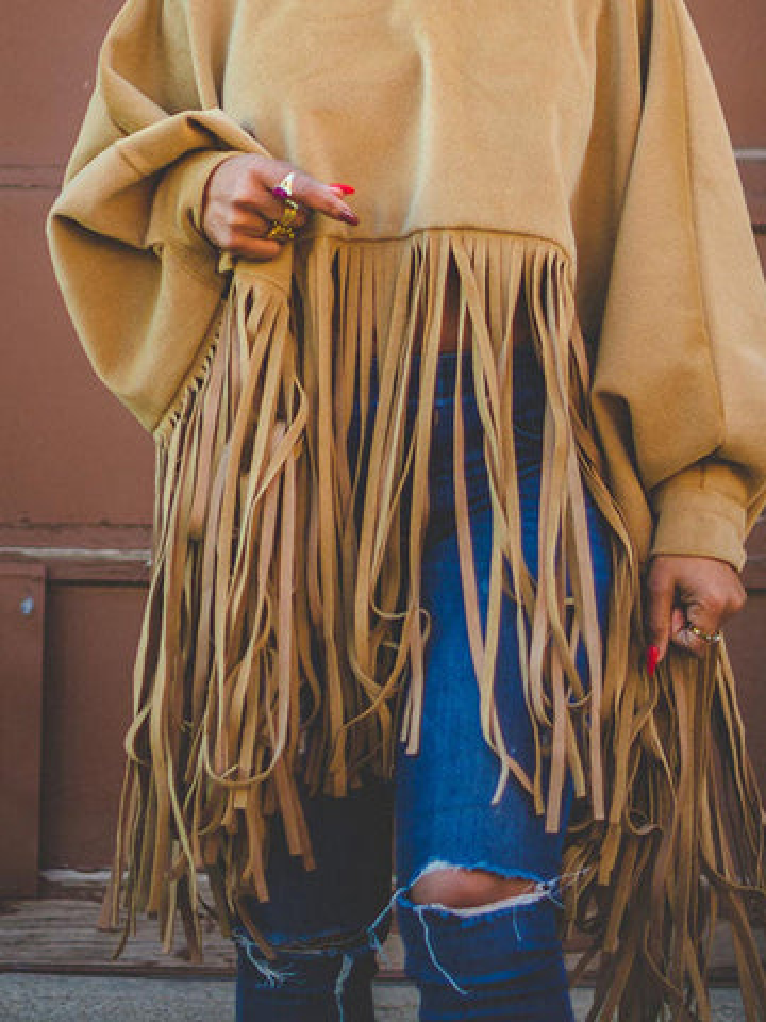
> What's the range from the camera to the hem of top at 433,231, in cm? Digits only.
198.1
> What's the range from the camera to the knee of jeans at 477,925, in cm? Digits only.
178.9
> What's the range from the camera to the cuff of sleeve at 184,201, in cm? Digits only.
198.3
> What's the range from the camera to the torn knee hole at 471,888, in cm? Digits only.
179.8
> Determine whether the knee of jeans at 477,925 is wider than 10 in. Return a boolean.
False
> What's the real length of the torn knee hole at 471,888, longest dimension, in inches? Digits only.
4.8
